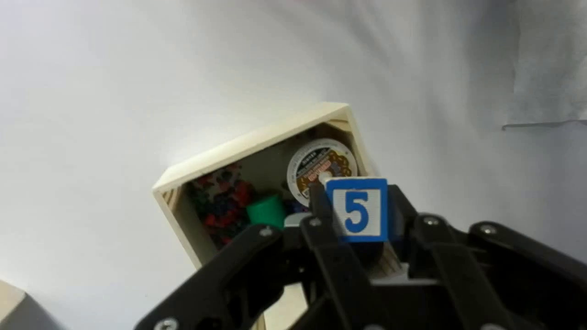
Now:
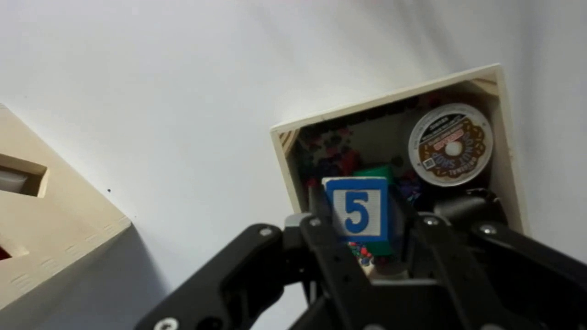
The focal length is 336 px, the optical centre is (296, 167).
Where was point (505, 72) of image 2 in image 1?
[364, 95]
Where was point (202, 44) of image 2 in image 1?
[70, 100]
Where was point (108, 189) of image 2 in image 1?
out of view
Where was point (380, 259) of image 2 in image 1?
hidden
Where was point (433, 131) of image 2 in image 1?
[305, 165]
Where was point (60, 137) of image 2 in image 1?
out of view
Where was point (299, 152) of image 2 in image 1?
[192, 193]
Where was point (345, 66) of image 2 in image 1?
[224, 106]
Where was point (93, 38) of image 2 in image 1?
out of view
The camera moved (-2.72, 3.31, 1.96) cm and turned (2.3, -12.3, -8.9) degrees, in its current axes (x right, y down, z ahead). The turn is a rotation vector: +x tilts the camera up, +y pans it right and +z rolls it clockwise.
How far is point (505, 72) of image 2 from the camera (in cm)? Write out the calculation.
Match in image 1: (364, 95)
Lens distortion: small
Corrected for the turn = (364, 95) rotated by (-2.3, 12.3, 8.9) degrees = (453, 122)
Parallax in x = 453 - 505 = -52 px
Pixels from centre = 453 - 296 = 157 px
Depth = (focal length × move right - pixels from centre × move ahead) / parallax = (336 × (-2.72) - 157 × 1.96) / (-52) = (-913.92 - 307.72) / (-52) = -1221.64 / (-52) = 23.5 cm
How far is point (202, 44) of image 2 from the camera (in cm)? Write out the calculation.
Match in image 1: (70, 100)
Lens distortion: small
Corrected for the turn = (70, 100) rotated by (-2.3, 12.3, 8.9) degrees = (174, 95)
Parallax in y = 95 - 44 = 51 px
Pixels from centre = 95 - 167 = -72 px
Depth = (focal length × move down - pixels from centre × move ahead) / parallax = (336 × 3.31 - (-72) × 1.96) / 51 = (1112.16 - (-141.12)) / 51 = 1253.28 / 51 = 24.6 cm
